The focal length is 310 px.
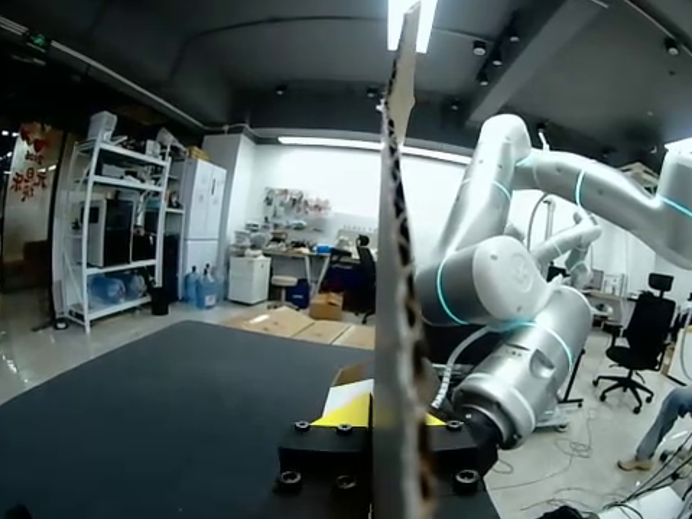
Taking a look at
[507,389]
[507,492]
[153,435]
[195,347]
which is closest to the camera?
[507,389]

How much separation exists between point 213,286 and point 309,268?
4.921ft

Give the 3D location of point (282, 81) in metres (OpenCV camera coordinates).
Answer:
(-1.056, -2.800, 4.159)

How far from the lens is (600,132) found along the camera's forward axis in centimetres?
325.7

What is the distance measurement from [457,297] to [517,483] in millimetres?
1372

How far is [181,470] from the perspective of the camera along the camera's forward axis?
0.241 metres

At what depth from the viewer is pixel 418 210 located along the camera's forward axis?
484.7 cm

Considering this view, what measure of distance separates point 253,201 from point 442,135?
333.0 centimetres

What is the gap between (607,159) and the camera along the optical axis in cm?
369.5

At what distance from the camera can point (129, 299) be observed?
2.730m

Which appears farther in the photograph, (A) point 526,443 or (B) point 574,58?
(B) point 574,58

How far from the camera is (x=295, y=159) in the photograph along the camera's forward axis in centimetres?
509.1

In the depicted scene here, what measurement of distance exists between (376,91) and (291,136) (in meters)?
1.595

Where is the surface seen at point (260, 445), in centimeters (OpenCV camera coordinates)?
(-11.3, 22.8, 31.9)

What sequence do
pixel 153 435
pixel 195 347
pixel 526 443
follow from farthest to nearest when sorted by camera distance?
pixel 526 443
pixel 195 347
pixel 153 435

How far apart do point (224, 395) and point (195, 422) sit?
90mm

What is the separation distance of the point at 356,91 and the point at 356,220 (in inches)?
83.56

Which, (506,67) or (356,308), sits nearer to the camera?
(506,67)

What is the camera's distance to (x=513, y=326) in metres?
0.311

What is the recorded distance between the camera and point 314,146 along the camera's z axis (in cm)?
505.3

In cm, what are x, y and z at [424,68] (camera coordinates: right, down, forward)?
(92.3, -249.1, 329.6)

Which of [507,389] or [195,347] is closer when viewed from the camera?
[507,389]

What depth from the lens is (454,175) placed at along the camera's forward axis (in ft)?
15.692
